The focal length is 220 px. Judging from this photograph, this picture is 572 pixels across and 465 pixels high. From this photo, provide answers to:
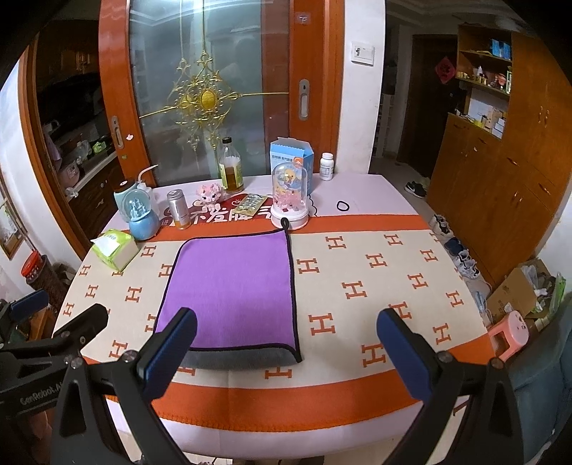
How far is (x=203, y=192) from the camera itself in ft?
2.064

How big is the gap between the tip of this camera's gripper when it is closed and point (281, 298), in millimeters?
316

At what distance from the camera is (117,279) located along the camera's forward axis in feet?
1.503

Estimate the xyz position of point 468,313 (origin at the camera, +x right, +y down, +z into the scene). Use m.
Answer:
(0.446, 0.165, 0.380)

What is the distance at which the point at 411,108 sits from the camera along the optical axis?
234.9 cm

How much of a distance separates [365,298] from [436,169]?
2.141m

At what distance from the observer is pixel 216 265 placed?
49.6cm

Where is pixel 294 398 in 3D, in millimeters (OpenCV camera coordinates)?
(11, 250, 296)

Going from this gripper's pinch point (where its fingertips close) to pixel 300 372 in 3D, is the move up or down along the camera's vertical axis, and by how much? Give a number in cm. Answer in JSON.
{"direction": "down", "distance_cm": 18.1}

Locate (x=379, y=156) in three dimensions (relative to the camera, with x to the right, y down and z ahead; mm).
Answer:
(1459, -1406, 3040)

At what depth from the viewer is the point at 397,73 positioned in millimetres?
2083

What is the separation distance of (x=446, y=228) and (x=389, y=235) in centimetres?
162.4

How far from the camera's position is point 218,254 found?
52.3 cm

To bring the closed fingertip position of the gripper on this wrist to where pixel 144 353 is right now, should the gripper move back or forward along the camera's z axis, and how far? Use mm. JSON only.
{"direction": "back", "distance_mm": 60}

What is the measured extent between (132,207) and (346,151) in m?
0.802

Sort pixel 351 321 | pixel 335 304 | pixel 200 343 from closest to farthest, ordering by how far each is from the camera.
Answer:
1. pixel 200 343
2. pixel 351 321
3. pixel 335 304

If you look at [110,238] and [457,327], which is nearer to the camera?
[457,327]

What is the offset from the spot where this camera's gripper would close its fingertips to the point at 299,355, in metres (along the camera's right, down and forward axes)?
(0.019, 0.150, 0.209)

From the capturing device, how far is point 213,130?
28.91 inches

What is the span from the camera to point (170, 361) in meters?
0.079

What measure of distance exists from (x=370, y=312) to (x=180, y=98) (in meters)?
0.929

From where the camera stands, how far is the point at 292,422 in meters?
0.265

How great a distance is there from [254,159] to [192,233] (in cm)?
44.7

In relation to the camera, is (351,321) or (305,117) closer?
(351,321)

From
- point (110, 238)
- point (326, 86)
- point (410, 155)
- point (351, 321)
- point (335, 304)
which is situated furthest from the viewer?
point (410, 155)

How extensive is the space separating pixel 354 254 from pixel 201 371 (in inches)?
17.04
